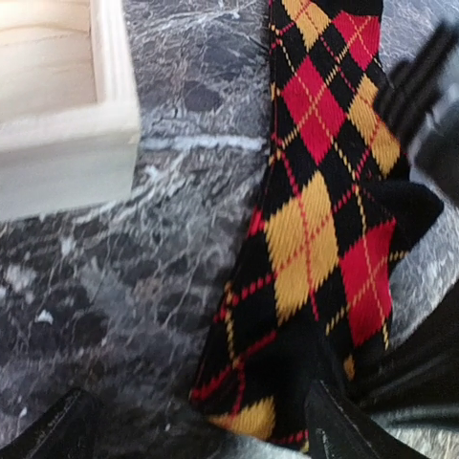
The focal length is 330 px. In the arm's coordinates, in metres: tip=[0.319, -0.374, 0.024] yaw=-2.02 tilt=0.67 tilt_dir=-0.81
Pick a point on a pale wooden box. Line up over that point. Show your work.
Pale wooden box: at (31, 88)
Going straight down, the gripper lands at: (193, 395)
Offset right in the image ≈ -0.064 m
Offset up in the image ≈ 0.111 m
Image right, in the arm's axes = (cos(yaw), sin(yaw)) = (cos(-2.02), sin(-2.02)) = (-0.434, -0.901)
Image up, in the arm's axes = (-sin(yaw), cos(yaw)) = (0.901, -0.434)
Move = offset right * image right + offset up * image up = -0.064 * (-0.434, -0.901) + 0.111 * (0.901, -0.434) = (0.128, 0.009) m
New position = tip + move = (0.319, -0.374) + (0.128, 0.009) = (0.447, -0.365) m
Length of the move = sqrt(0.128^2 + 0.009^2) = 0.128 m
Lined up before moving (within 0.02 m)? 0.128 >= 0.02, so no
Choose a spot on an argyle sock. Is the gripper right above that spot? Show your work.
Argyle sock: at (302, 316)
Going straight down, the gripper lands at: (193, 395)
Offset right in the image ≈ 0.041 m
Offset up in the image ≈ 0.025 m
Image right, in the arm's axes = (cos(yaw), sin(yaw)) = (cos(-2.02), sin(-2.02)) = (-0.434, -0.901)
Image up, in the arm's axes = (-sin(yaw), cos(yaw)) = (0.901, -0.434)
Move = offset right * image right + offset up * image up = 0.041 * (-0.434, -0.901) + 0.025 * (0.901, -0.434) = (0.005, -0.048) m
New position = tip + move = (0.319, -0.374) + (0.005, -0.048) = (0.324, -0.422) m
Length of the move = sqrt(0.005^2 + (-0.048)^2) = 0.048 m
Lined up (within 0.02 m)? 0.048 >= 0.02, so no
